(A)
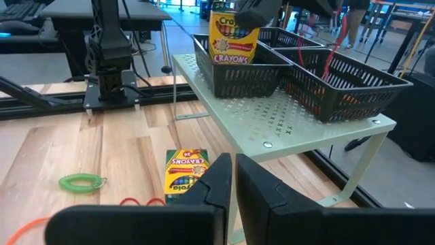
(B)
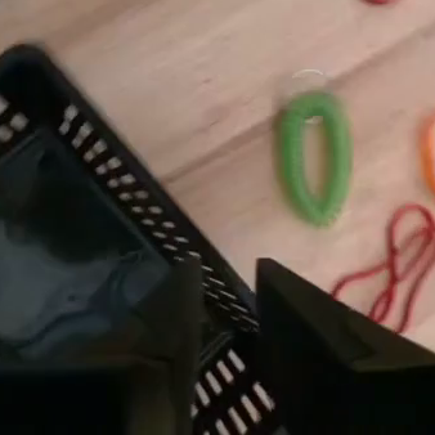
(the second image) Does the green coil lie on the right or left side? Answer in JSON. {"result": "right"}
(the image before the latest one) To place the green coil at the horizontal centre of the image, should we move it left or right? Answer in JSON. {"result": "right"}
